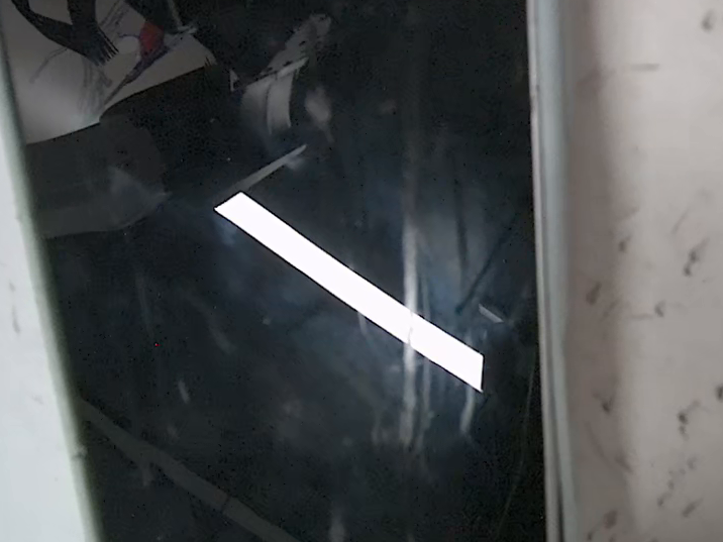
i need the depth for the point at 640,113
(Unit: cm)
7.8 cm
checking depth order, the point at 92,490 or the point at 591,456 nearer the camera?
the point at 591,456
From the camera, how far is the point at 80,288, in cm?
10.8 cm
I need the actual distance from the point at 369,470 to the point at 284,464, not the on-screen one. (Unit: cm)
1.3 cm
